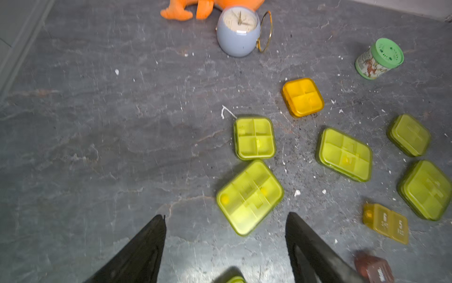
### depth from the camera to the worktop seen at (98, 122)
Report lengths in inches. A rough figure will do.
10in

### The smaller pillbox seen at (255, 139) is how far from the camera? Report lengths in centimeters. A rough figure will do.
26cm

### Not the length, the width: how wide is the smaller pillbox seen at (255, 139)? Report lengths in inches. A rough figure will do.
3in

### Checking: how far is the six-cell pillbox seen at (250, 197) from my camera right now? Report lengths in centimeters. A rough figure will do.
23cm

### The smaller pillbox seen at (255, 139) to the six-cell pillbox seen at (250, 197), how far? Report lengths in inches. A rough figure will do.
3in

